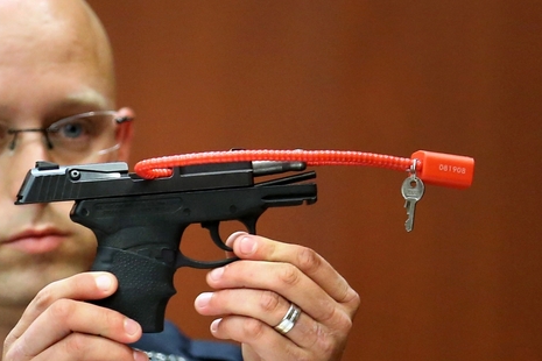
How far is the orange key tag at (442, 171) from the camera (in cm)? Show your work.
Edges: (410, 157), (474, 166)
Actual size ≈ 3.8 cm
Size in pixels = √((474 − 410)² + (166 − 157)²) = 65 px
Focal length ≈ 3730 px
Depth = focal length × actual size / size in pixels = 3730 × 3.8 / 65 = 218.1 cm
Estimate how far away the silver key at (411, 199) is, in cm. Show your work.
Edges: (420, 179), (405, 229)
Actual size ≈ 3.1 cm
Size in pixels = √((420 − 405)² + (229 − 179)²) = 52 px
Depth = focal length × actual size / size in pixels = 3730 × 3.1 / 52 = 222.4 cm
